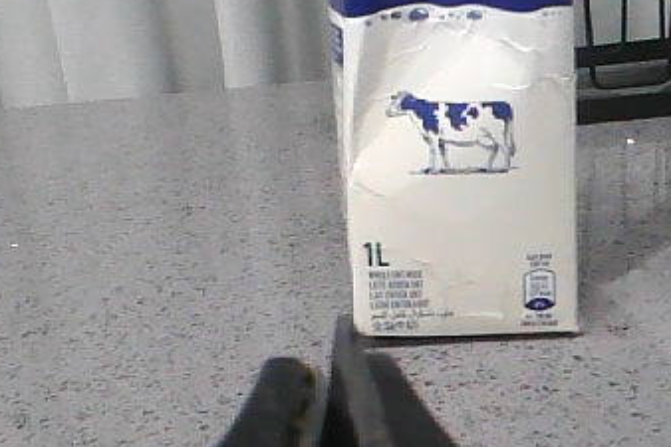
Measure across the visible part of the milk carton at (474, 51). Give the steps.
Real span: about 7.2 cm
Opposite edges: (333, 52), (573, 51)
Apparent span = sqrt((573 - 333)^2 + (52 - 51)^2) = 240 px
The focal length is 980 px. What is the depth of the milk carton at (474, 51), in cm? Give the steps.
Depth = focal length * real span / apparent span = 980 * 7.2 / 240 = 29.4 cm
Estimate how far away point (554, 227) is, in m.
0.313
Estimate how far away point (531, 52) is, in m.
0.292
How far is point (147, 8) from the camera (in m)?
0.703
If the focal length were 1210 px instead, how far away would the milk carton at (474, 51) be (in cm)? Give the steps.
Depth = focal length * real span / apparent span = 1210 * 7.2 / 240 = 36.3 cm
